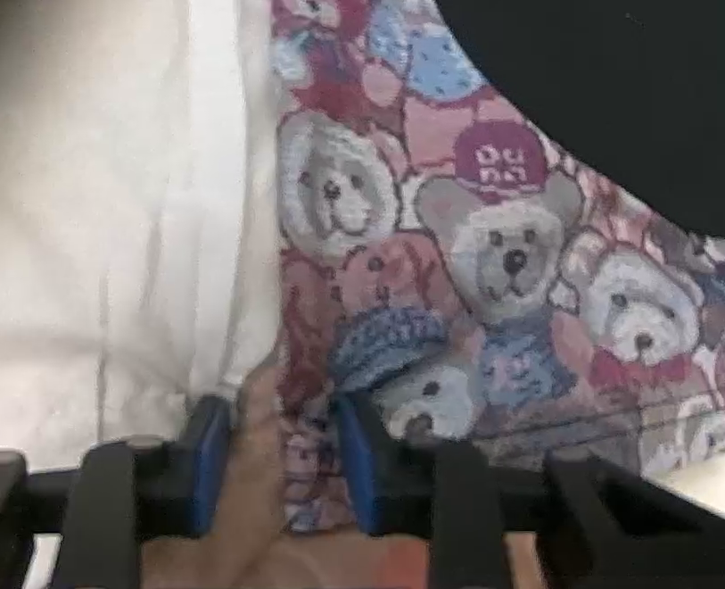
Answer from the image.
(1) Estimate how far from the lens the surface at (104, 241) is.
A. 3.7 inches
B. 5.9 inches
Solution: B
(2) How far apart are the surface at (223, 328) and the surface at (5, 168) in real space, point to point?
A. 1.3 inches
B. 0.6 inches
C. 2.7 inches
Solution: C
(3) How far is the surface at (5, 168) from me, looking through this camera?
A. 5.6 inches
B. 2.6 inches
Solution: A
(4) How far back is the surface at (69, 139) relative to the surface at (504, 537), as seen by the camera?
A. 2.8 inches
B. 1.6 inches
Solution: A
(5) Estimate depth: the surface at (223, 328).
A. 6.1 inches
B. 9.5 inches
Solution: A
